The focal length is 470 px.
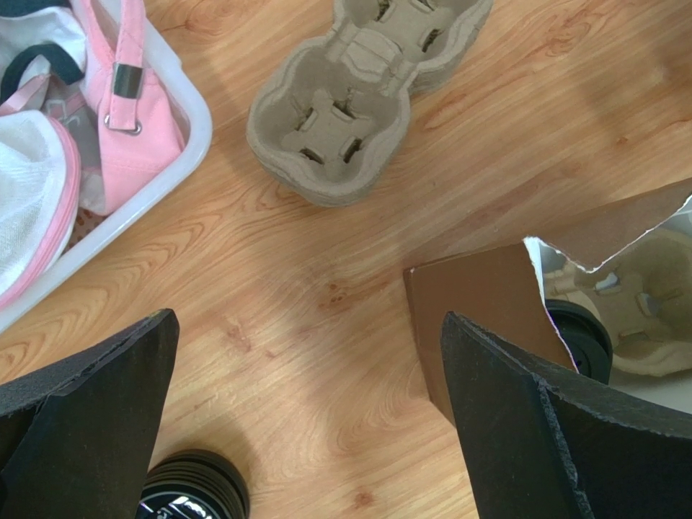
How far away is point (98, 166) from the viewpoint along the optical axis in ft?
1.102

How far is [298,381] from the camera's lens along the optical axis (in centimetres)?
39.2

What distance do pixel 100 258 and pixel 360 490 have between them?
0.297 m

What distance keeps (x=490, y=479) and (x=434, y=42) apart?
0.345 metres

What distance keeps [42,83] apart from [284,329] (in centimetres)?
27.6

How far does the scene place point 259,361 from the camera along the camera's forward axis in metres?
0.392

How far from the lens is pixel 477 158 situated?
41.2 cm

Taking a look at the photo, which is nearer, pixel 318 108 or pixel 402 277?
pixel 318 108

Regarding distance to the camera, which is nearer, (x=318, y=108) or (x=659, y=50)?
(x=318, y=108)

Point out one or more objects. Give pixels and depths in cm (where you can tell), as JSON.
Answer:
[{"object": "round black lid", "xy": [584, 337], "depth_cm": 26.5}, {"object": "bag wall", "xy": [476, 313]}, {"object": "pulp carrier", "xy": [655, 303], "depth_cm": 38.3}]

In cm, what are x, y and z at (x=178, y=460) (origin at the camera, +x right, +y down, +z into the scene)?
(-12.7, 15.2, 34.2)

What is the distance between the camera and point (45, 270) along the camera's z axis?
286 millimetres

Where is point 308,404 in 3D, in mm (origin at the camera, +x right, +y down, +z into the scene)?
(-33, 122, 391)

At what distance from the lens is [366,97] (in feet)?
1.152

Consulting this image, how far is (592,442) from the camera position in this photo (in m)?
0.071

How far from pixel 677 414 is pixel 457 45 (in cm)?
31.5

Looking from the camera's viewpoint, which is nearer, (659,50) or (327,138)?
(327,138)

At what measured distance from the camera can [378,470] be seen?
0.388 m
